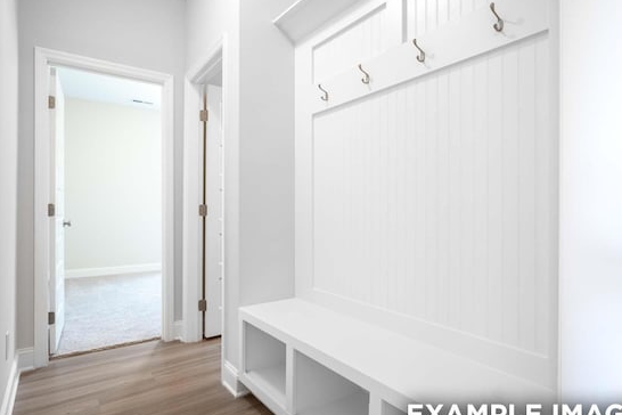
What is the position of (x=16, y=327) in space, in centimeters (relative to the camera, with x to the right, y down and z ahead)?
(-188, 77, 226)

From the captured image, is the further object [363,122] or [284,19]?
[284,19]

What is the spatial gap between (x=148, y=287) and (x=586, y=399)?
466 centimetres

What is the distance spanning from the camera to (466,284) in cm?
125

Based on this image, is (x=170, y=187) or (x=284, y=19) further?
(x=170, y=187)

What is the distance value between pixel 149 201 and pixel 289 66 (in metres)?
4.52

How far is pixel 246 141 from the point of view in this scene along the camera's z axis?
77.9 inches

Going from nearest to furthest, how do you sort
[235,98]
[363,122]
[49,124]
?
[363,122] < [235,98] < [49,124]

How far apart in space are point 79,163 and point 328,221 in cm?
482

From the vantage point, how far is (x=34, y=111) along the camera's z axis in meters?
2.35

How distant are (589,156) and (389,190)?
0.84 m

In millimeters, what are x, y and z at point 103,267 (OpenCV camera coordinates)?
(-3143, 903, 5379)

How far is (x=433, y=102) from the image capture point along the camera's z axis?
1.37m

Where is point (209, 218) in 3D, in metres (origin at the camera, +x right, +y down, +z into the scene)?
(-0.82, 0.09, 2.86)

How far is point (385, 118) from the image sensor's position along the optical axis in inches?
62.0

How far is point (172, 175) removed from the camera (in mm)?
2809

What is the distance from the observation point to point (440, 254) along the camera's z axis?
1.34 m

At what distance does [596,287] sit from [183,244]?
2.60 metres

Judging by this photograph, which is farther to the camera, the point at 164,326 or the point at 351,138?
the point at 164,326

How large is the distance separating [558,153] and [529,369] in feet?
2.08

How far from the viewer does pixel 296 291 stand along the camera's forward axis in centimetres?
213

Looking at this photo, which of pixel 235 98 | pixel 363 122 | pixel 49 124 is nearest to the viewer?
pixel 363 122

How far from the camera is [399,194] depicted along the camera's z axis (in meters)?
1.51
